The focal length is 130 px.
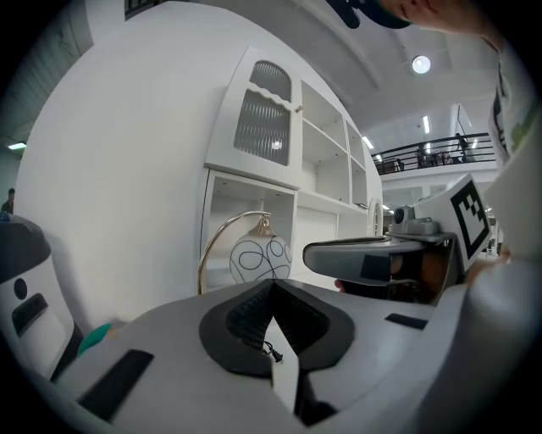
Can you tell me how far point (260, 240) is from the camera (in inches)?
9.16

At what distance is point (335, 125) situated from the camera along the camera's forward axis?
2.334 feet

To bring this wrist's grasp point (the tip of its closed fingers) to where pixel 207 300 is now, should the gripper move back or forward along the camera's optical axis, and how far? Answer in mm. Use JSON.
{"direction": "back", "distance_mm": 41}

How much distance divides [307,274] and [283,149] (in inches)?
28.87

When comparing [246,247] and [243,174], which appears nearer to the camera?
[246,247]

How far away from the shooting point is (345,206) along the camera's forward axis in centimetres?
61.9

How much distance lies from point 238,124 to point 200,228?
29.6 centimetres

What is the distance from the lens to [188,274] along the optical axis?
10.38 inches

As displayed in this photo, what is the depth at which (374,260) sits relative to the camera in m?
0.073

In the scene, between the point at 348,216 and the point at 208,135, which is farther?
the point at 348,216

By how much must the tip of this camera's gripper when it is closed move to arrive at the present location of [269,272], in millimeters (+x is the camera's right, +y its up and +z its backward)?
(-12, -42, -98)

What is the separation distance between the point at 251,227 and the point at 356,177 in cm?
84.7

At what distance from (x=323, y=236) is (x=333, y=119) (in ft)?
2.761

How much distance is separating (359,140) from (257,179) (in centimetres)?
101.4

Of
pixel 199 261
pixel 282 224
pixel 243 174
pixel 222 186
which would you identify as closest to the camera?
pixel 199 261

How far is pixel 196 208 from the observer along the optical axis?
0.881ft

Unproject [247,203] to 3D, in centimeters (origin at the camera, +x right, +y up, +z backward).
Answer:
(-11.3, 6.4, -58.4)

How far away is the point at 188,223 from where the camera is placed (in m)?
0.268

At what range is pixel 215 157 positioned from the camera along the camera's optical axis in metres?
0.275

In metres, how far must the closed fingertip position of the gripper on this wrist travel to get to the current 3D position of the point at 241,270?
0.126

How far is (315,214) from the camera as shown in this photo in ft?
2.758

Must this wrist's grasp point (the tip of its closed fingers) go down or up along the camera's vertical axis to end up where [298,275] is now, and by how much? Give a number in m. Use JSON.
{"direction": "down", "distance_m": 0.306}

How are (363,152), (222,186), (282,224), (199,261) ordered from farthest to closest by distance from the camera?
1. (363,152)
2. (282,224)
3. (222,186)
4. (199,261)

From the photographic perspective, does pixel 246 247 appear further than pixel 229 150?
No

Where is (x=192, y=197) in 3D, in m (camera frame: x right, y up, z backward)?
(-0.188, 0.047, -0.273)

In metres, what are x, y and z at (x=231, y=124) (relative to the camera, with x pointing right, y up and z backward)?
(-0.109, 0.249, -0.291)

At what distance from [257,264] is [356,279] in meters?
0.159
